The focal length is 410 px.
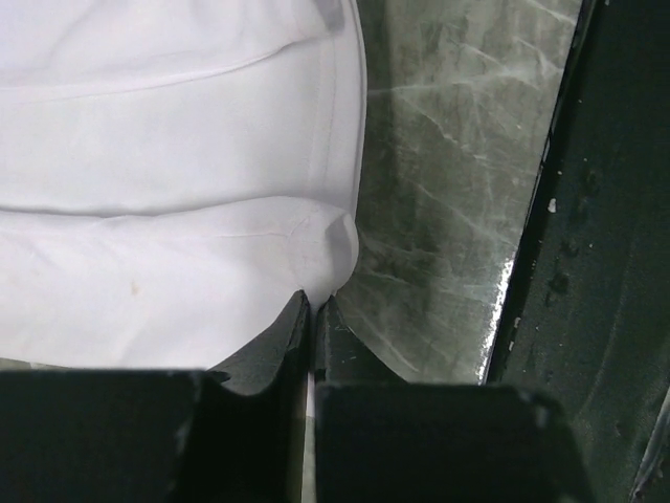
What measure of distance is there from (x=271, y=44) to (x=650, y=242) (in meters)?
0.178

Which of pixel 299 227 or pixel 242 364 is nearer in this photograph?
pixel 242 364

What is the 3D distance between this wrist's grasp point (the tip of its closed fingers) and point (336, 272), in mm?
14

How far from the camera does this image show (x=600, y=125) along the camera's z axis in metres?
0.161

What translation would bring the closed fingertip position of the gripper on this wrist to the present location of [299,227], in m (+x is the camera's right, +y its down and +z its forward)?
(-0.009, -0.029, 0.028)

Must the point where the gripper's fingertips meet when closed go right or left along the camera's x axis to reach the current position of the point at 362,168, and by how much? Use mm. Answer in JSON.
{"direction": "right", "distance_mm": 19}

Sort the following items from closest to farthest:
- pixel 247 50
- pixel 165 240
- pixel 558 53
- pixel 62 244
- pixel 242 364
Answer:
1. pixel 242 364
2. pixel 558 53
3. pixel 247 50
4. pixel 165 240
5. pixel 62 244

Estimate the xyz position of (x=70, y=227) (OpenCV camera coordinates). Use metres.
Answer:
(-0.148, -0.015, 0.228)

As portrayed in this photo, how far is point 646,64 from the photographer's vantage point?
0.154 meters

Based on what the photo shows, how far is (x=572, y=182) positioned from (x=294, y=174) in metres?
0.118

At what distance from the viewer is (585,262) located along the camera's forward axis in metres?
0.168

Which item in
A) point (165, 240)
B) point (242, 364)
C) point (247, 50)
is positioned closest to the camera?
point (242, 364)

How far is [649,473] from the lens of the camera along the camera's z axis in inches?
6.69

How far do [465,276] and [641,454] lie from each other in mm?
103

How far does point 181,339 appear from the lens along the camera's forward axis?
21.8 centimetres

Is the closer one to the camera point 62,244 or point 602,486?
point 602,486

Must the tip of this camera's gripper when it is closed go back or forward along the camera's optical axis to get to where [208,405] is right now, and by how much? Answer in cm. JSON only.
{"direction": "back", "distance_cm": 11.2}

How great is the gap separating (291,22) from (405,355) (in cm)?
15.8

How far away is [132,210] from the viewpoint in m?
0.221

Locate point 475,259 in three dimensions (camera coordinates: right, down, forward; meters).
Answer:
(0.063, 0.002, 0.182)

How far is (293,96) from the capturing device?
18.5 centimetres

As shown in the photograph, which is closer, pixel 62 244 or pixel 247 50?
pixel 247 50

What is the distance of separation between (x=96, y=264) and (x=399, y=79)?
0.610 feet

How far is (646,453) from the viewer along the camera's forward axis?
0.555 ft

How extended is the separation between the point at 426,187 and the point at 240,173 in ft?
0.290

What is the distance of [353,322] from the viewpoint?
0.202 meters

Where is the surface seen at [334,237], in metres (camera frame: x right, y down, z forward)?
(0.000, -0.007, 0.162)
